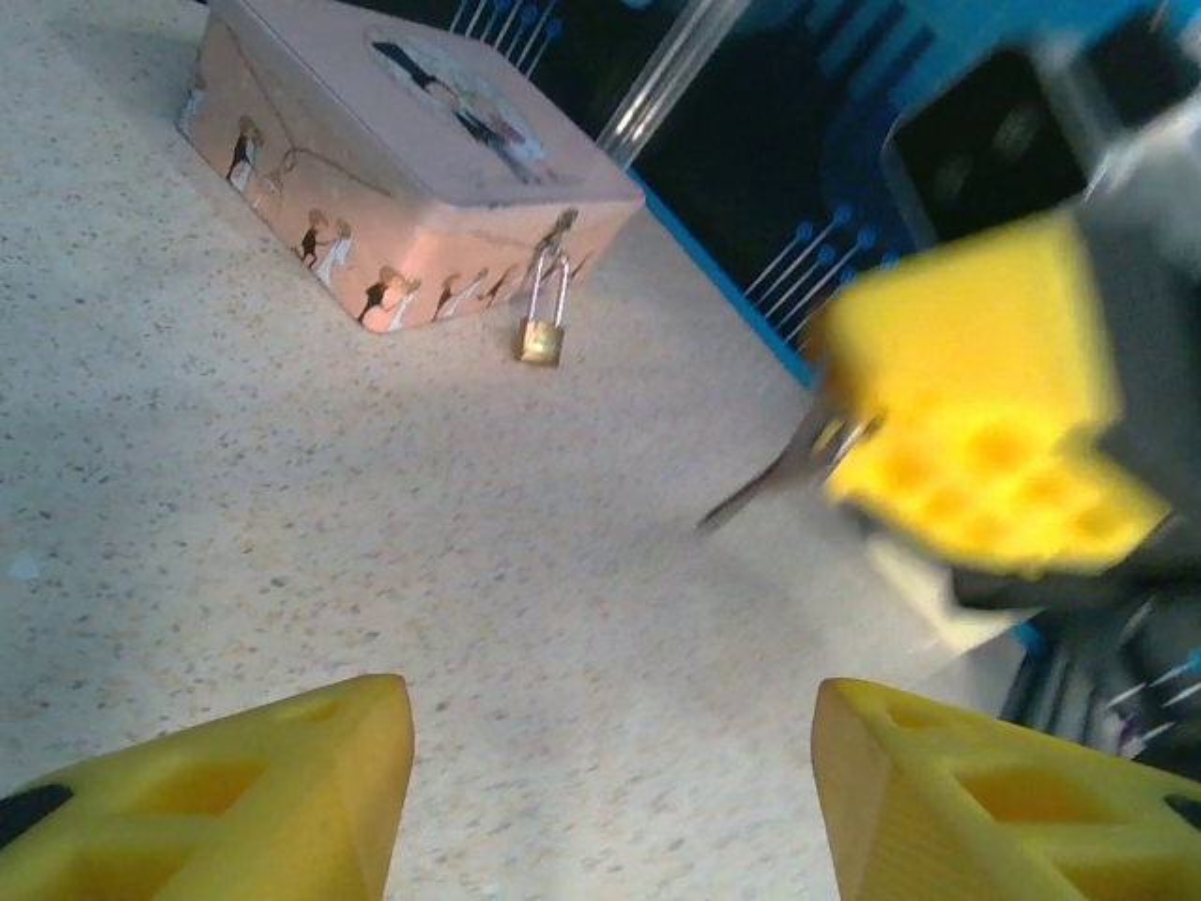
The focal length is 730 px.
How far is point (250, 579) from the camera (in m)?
0.256
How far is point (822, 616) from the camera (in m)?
0.468
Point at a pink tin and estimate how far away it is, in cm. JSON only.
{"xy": [389, 145], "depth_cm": 34.3}
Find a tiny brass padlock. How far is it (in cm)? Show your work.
Position in the image: (539, 336)
Endpoints: (537, 365), (550, 248)
Size in pixels = sqrt((550 - 537)^2 + (365 - 248)^2) = 118 px
True size ≈ 7.5 cm
Distance from the camera = focal length * true size / size in pixels = 730 * 7.5 / 118 = 46.4 cm
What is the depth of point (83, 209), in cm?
32.0
